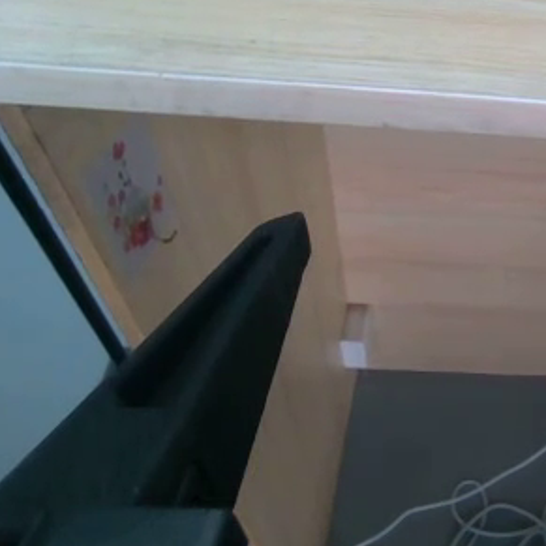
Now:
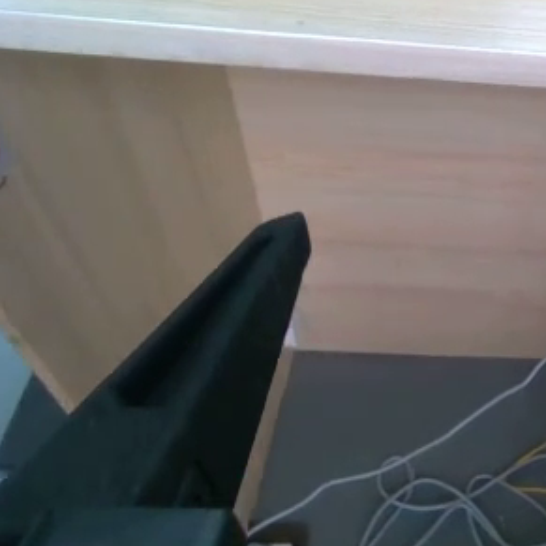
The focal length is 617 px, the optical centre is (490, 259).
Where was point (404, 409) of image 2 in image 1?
[475, 432]
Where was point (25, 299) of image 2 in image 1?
hidden
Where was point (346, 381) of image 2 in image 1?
[414, 403]
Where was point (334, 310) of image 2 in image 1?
[405, 330]
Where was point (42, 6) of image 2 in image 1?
[284, 65]
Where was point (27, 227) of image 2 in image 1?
[182, 280]
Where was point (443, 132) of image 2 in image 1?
[540, 154]
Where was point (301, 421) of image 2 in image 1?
[371, 444]
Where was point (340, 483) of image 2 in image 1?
[415, 509]
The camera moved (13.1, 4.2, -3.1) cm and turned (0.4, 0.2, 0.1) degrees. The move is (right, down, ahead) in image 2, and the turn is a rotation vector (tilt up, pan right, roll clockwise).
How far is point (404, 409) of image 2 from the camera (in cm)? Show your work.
Match in image 1: (475, 432)
Lens distortion: small
With the camera's turn undone = (475, 432) rotated by (-0.4, -0.2, -0.1) degrees = (473, 437)
Parallax in x = 473 - 404 = 69 px
Pixels from centre = 473 - 490 = -17 px
Depth = (focal length × move right - pixels from centre × move ahead) / parallax = (617 × 13.1 - (-17) × (-3.1)) / 69 = (8082.7 - 52.7) / 69 = 8030 / 69 = 116.4 cm
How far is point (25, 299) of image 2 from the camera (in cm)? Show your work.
Match in image 1: hidden, so can't triangulate
Estimated depth ≈ 47.2 cm
